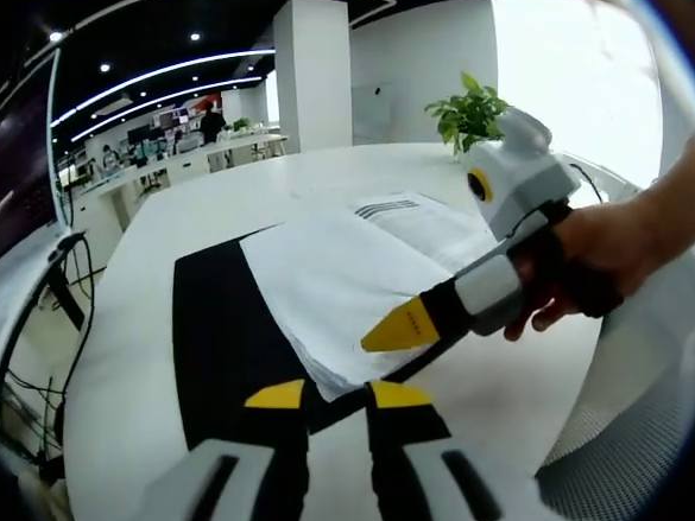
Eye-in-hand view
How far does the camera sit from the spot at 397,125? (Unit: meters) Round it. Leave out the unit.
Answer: 2.93
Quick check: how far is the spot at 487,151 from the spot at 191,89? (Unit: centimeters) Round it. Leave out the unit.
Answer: 734
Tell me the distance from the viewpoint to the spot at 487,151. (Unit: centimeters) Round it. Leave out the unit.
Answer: 13
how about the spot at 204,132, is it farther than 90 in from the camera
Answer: Yes.
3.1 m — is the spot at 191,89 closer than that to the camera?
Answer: No.
